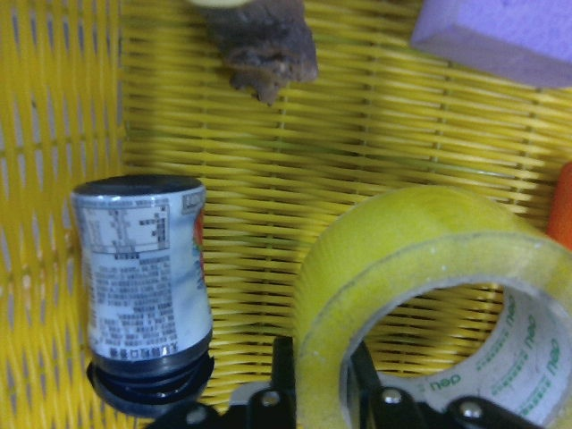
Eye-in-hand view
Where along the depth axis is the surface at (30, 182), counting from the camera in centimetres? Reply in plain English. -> 15 cm, roughly.
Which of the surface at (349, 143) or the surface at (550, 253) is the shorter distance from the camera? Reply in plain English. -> the surface at (550, 253)
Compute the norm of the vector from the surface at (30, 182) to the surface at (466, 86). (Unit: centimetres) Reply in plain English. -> Around 18 cm.
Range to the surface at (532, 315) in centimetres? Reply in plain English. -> Close to 16 cm.
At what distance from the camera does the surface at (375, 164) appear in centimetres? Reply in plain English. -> Maybe 19 cm.
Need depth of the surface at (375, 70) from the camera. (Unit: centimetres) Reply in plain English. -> Close to 18 cm.
